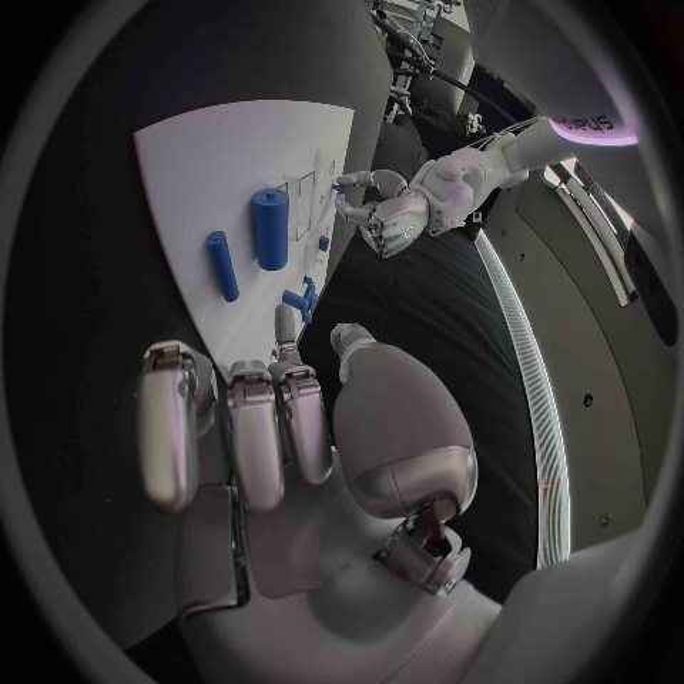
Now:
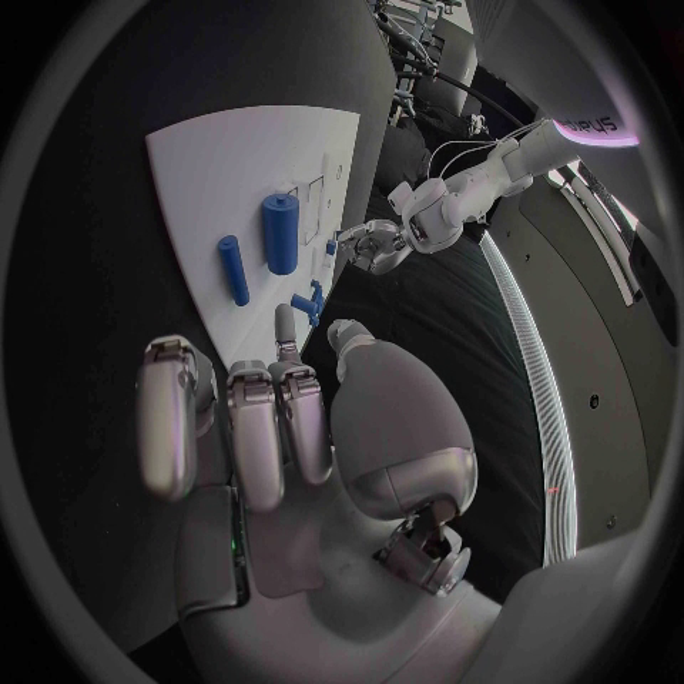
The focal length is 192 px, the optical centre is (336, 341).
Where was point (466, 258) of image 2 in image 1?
[461, 257]
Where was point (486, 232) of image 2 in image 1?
[481, 231]
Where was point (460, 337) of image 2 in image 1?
[455, 334]
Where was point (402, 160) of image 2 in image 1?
[398, 157]
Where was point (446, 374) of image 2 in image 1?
[440, 371]
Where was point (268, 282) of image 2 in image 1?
[258, 278]
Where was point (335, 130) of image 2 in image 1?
[329, 125]
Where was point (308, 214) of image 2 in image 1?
[299, 210]
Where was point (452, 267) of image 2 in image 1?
[447, 265]
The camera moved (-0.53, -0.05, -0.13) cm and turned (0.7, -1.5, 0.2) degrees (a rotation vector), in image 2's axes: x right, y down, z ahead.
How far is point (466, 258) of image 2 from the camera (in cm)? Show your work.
Match in image 1: (461, 257)
Lens distortion: too large to triangulate
Depth: about 199.0 cm
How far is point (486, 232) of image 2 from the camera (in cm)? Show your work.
Match in image 1: (481, 231)
Lens distortion: too large to triangulate
Depth: about 234.9 cm
